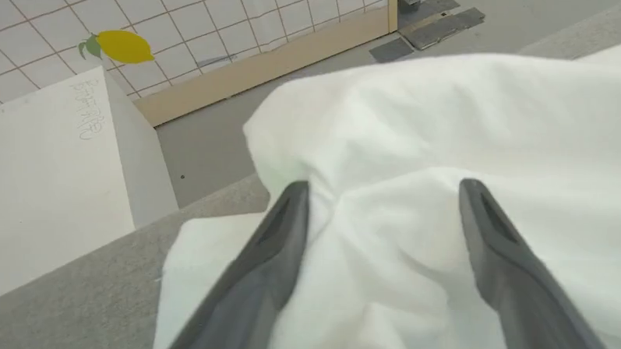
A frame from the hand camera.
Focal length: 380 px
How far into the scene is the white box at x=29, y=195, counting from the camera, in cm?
Around 45.8 centimeters.
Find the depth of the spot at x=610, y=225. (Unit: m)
That's 0.104 meters.
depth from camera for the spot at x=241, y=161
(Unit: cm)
Looks like 63.1 centimeters.
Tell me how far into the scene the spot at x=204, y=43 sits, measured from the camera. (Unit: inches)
23.4 inches or so.
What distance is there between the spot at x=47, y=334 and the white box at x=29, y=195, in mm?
roughly 394 millimeters
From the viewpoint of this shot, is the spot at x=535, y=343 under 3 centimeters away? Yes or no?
no
